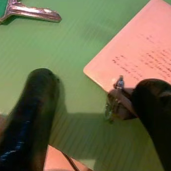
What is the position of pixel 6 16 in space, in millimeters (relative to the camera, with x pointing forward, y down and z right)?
(124, -44, -51)

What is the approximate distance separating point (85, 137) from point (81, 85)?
0.03 m

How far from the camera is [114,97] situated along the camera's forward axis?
11.1 centimetres

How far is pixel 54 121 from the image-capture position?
0.11m

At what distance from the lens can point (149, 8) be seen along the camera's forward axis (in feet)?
0.45

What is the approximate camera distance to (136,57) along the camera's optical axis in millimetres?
122

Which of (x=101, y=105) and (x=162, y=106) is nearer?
(x=162, y=106)

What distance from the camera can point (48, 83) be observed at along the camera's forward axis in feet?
0.32

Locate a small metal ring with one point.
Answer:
(115,99)

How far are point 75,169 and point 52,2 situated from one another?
1.945 ft

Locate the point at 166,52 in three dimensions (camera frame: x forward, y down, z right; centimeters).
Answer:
(12.5, -2.1, 5.0)

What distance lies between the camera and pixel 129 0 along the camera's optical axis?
0.14 metres

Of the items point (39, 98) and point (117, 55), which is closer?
point (39, 98)

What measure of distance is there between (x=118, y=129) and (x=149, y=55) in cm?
4.9

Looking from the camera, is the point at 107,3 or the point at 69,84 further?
the point at 107,3

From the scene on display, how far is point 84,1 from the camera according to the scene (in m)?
0.14

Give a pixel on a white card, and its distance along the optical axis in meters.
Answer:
(152,50), 0.124 meters

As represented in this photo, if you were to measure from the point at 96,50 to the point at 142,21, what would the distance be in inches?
1.50

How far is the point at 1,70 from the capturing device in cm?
11.8
